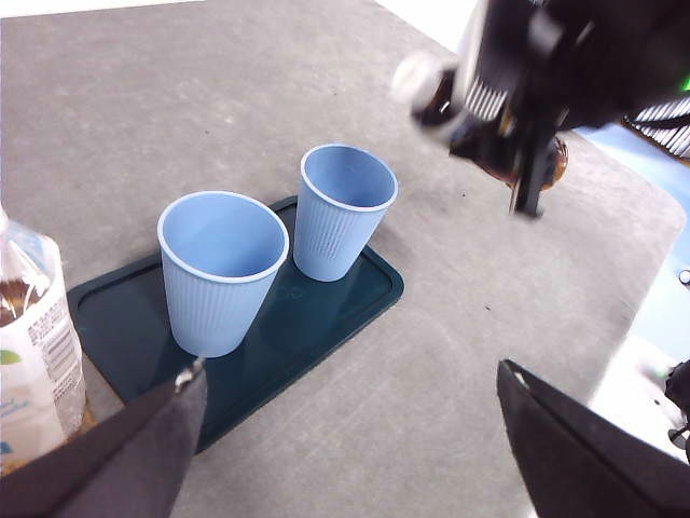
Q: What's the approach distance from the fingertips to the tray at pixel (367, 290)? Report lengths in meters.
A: Looking down the gripper's axis, the fingertips are behind the tray at pixel (367, 290) by 0.332 m.
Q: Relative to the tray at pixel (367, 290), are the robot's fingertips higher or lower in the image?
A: In the image, the robot's fingertips appear lower than the tray at pixel (367, 290).
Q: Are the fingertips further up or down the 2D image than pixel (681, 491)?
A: In the 2D image, the fingertips appear further up.
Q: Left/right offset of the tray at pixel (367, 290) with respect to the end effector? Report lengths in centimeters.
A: The horizontal offset in the image from the tool tip to the tray at pixel (367, 290) is 1.3 cm right.
